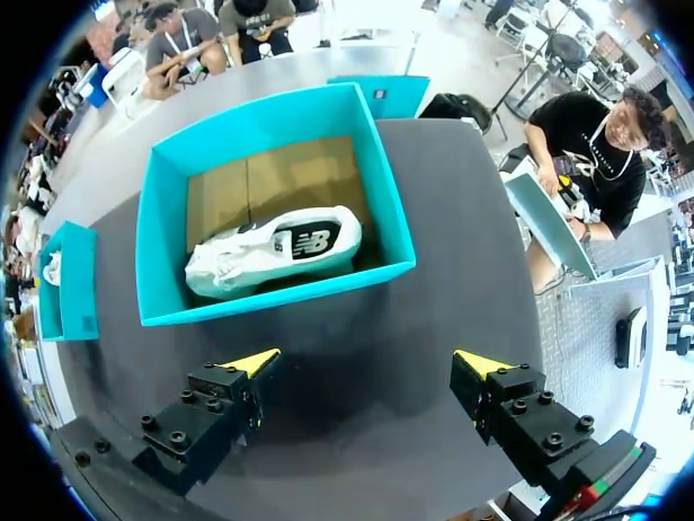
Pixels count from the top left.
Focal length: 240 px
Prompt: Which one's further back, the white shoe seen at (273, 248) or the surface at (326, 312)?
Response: The surface at (326, 312)

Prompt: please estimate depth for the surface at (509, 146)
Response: 1.384 m

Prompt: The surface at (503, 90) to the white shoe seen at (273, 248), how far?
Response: 2.677 m

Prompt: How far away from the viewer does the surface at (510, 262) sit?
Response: 0.396 m

